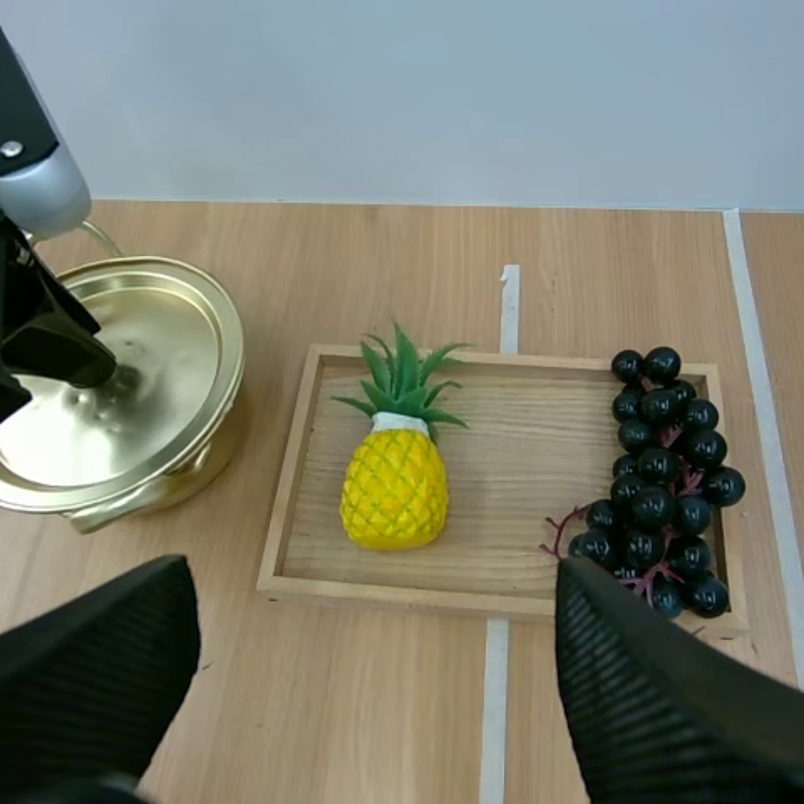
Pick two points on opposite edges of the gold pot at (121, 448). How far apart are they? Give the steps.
Real size ≈ 16.1 cm
Edge pixels: (22, 510), (218, 283)
Size in pixels = √((218 - 22)² + (510 - 283)²) = 300 px
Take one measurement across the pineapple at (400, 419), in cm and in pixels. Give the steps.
Real size ≈ 12.3 cm
Edge pixels: (398, 325), (405, 548)
Size in pixels = √((405 - 398)² + (548 - 325)²) = 223 px
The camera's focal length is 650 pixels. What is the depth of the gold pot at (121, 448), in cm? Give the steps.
Depth = focal length · real size / size in pixels = 650 · 16.1 / 300 = 34.9 cm
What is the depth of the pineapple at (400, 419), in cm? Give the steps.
Depth = focal length · real size / size in pixels = 650 · 12.3 / 223 = 35.9 cm
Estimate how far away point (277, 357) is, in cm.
45.3
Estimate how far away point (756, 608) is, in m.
0.359
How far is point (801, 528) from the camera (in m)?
0.378
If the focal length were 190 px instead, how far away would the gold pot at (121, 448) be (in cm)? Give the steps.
Depth = focal length · real size / size in pixels = 190 · 16.1 / 300 = 10.2 cm
